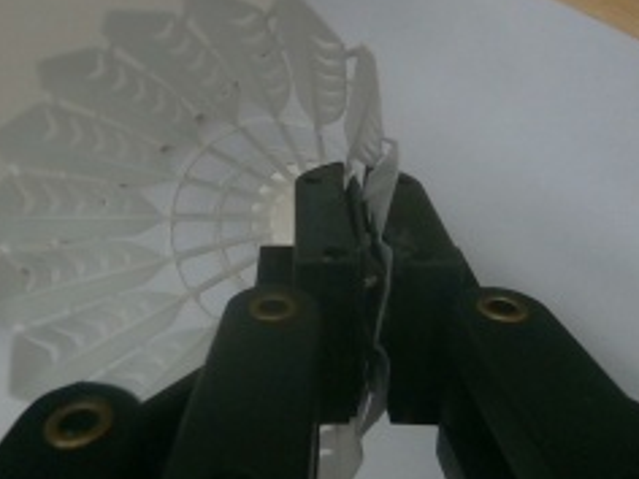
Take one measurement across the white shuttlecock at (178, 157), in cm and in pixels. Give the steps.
Actual span ≈ 10.7 cm
Edge pixels: (4, 323), (323, 22)
Span in the image = √((323 - 4)² + (323 - 22)²) = 439 px
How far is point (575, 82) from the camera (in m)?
0.287
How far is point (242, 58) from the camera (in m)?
0.155
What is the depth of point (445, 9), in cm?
31.6
